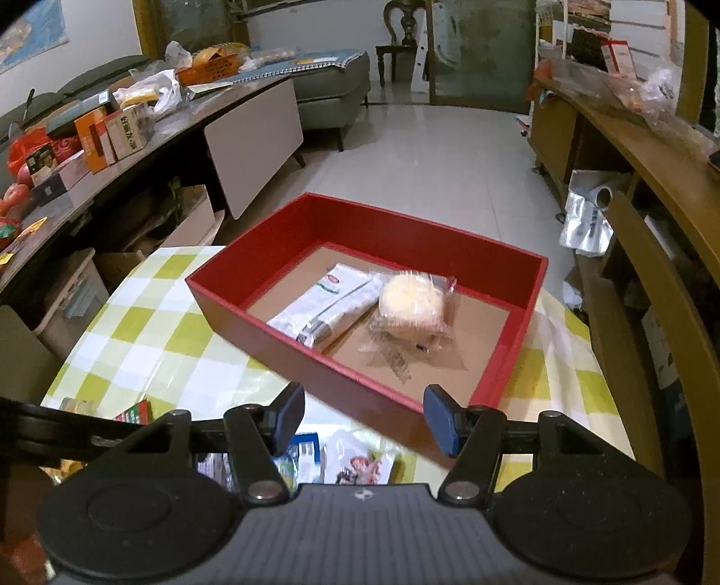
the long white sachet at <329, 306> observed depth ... 30.6 cm
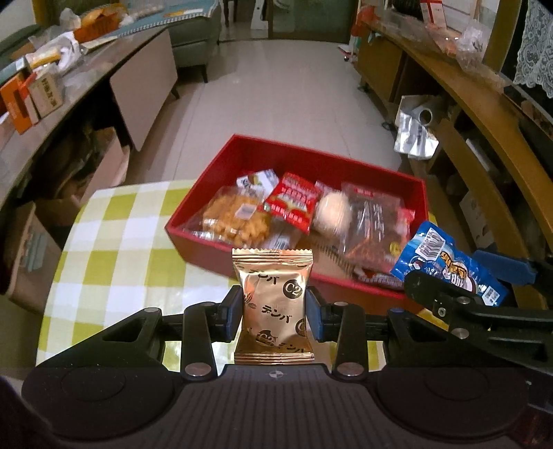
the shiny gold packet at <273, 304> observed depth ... 14.7 cm
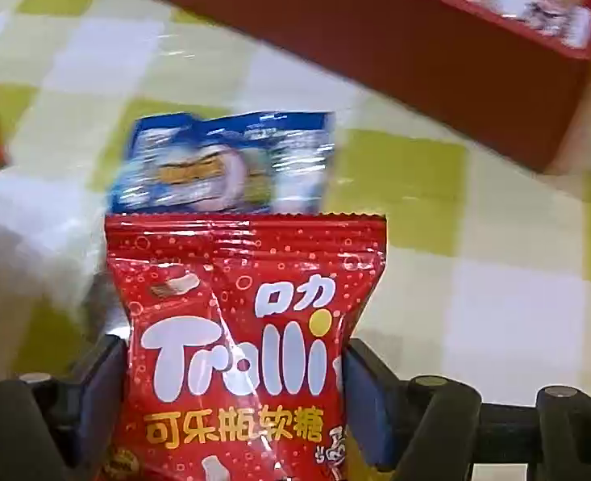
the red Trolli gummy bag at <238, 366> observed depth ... 12.9 cm
